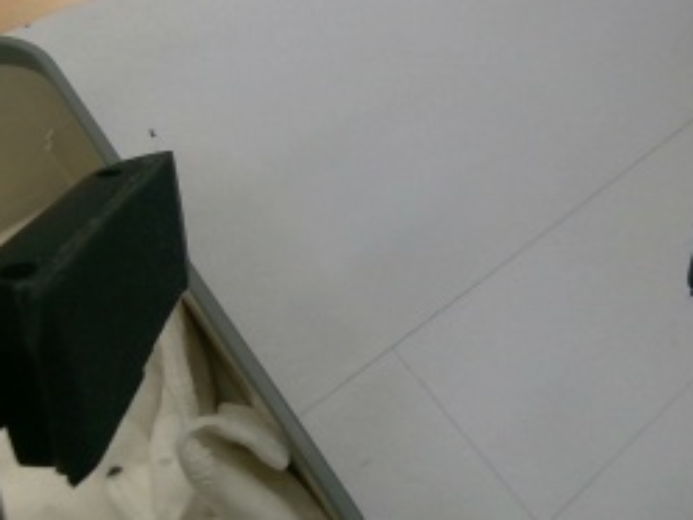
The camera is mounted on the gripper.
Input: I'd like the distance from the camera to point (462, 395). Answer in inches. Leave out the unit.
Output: 10.0
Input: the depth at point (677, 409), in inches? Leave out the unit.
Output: 9.6
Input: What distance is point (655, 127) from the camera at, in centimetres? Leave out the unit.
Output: 31.3
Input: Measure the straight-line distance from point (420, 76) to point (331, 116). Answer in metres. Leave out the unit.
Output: 0.058
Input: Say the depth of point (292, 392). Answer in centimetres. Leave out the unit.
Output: 26.0
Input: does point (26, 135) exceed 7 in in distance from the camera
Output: Yes
